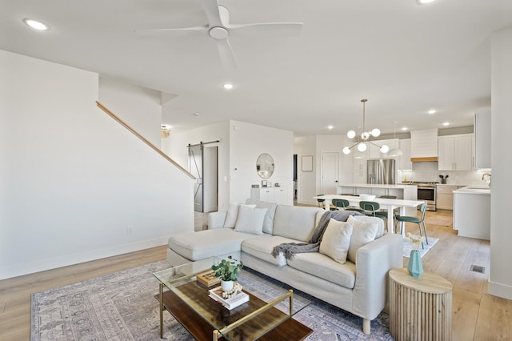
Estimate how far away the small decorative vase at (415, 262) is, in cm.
189.8
